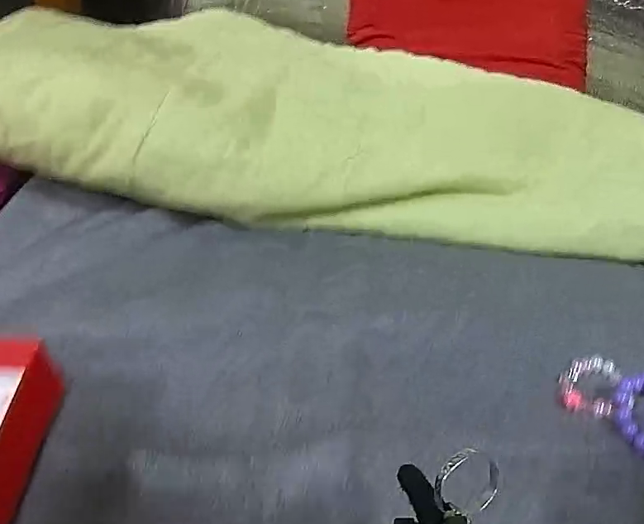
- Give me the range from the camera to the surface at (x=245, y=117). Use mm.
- 380 millimetres
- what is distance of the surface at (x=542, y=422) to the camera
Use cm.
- 22.5 centimetres
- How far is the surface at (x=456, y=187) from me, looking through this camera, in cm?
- 37.8 centimetres
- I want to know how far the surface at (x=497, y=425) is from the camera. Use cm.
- 22.3 centimetres
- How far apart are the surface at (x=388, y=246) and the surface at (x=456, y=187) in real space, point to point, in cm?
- 7.1 centimetres
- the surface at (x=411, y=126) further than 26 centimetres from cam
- yep
